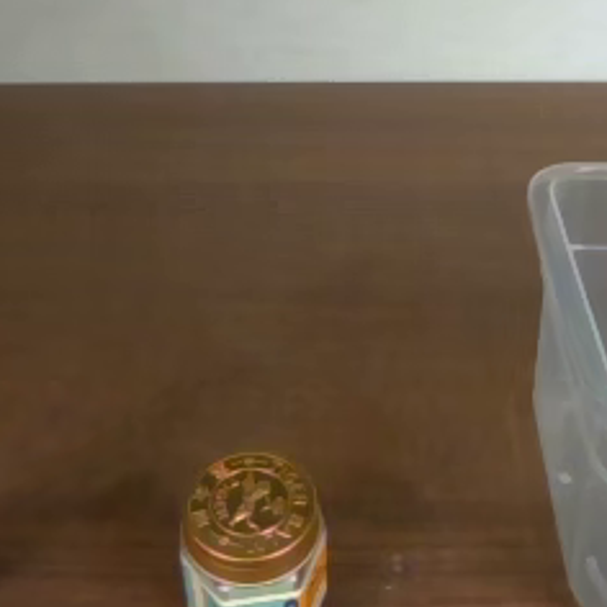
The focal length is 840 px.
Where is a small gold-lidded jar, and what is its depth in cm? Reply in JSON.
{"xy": [253, 523], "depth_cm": 23.8}
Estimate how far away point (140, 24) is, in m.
0.64
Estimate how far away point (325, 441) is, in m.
0.33
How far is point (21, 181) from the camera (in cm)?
52.4
